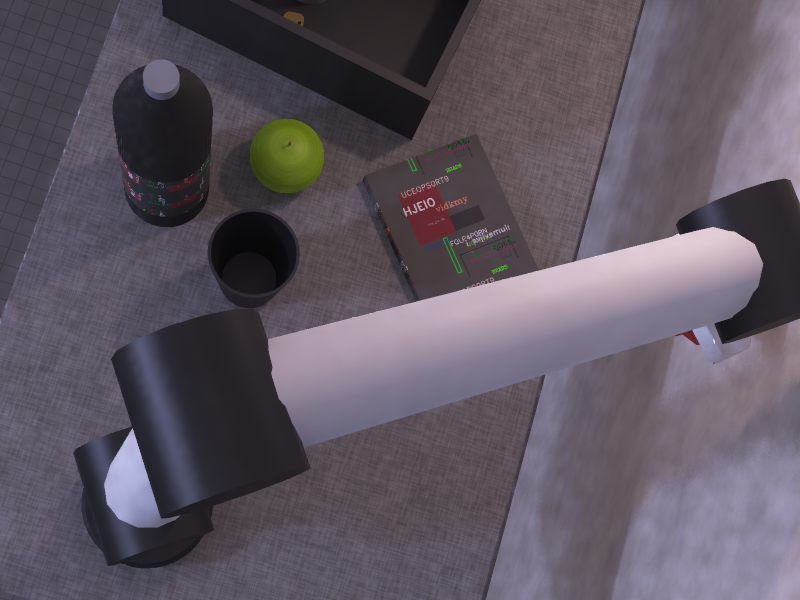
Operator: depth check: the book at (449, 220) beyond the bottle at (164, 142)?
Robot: Yep
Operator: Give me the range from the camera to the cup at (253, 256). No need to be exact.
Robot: Its depth is about 143 centimeters.
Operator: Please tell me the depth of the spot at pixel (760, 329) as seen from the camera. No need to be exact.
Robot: Depth: 109 centimeters.
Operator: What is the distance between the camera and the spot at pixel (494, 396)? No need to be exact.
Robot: That's 144 centimeters.
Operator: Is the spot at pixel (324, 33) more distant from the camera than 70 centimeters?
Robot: Yep
